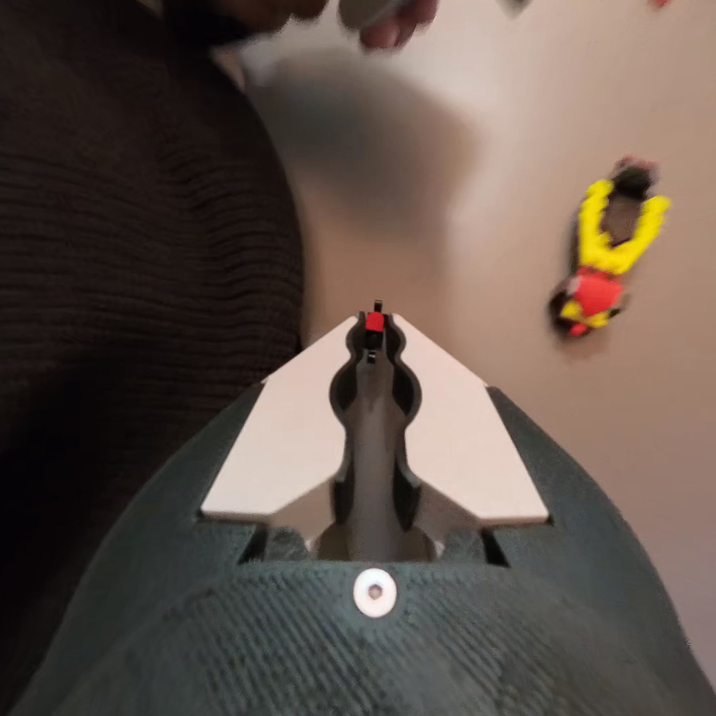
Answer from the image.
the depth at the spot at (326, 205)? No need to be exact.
7 in
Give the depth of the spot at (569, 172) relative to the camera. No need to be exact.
7 in
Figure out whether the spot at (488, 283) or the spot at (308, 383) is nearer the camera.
the spot at (308, 383)
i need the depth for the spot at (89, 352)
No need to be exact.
5 in
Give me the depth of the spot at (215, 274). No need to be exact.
6 in
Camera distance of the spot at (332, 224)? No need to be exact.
7 in
